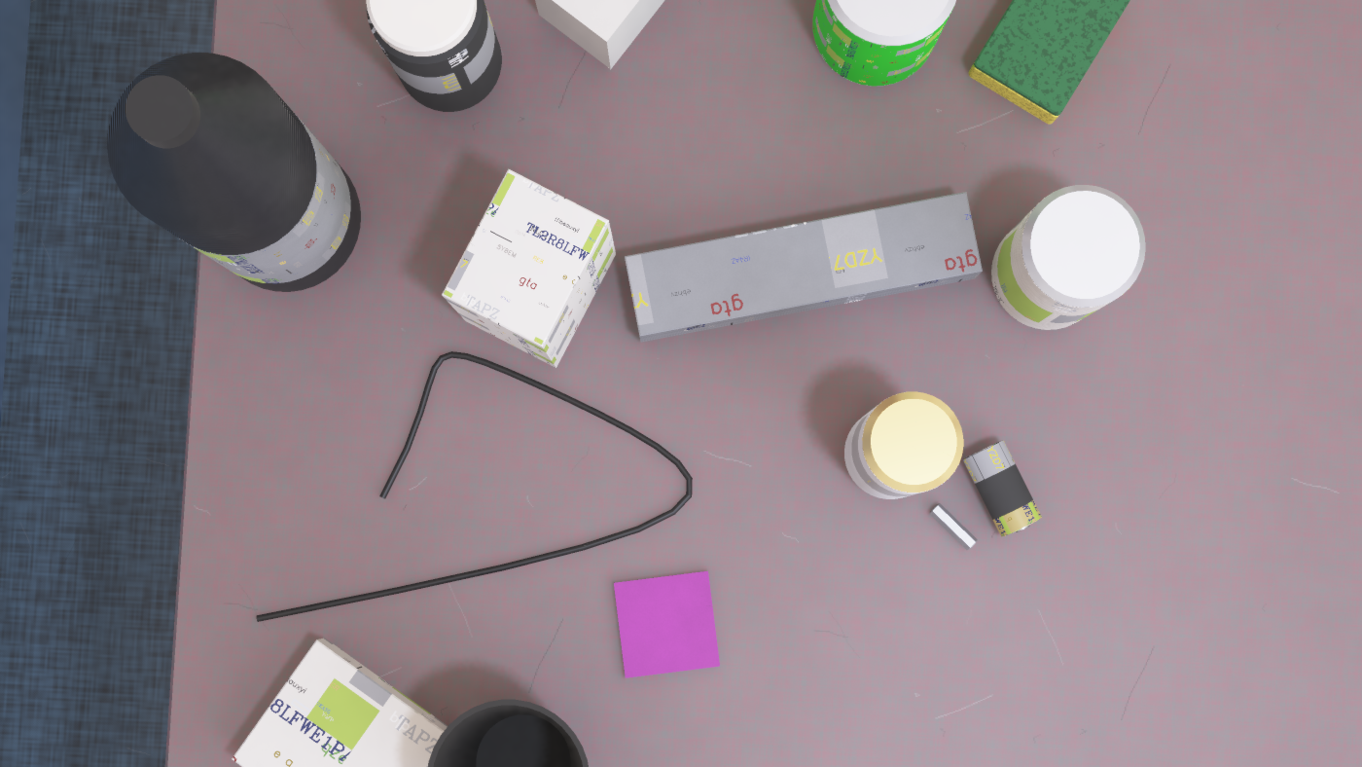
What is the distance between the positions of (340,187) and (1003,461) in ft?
1.33

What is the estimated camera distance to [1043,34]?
1.25 m

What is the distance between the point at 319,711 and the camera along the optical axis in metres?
1.22

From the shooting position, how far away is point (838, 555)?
1.25 metres

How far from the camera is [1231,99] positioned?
127.7 cm

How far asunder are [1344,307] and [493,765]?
564 mm

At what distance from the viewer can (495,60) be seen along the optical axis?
124.1 centimetres

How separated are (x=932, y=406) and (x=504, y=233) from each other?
9.56 inches

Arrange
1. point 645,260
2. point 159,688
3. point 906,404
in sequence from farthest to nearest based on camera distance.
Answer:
point 159,688, point 645,260, point 906,404

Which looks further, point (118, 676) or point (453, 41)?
point (118, 676)

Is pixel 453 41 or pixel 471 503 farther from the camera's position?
pixel 471 503

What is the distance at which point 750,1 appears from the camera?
128.1cm

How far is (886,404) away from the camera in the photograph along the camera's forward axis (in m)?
1.13

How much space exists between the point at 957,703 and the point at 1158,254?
0.29 meters

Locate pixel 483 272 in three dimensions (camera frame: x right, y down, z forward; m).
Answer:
(-0.104, -0.059, 1.139)

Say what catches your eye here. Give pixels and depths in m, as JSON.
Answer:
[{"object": "can", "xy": [904, 446], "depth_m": 1.126}]

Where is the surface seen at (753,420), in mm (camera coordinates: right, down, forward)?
(42, 22, 1261)

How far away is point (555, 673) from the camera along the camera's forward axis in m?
1.25
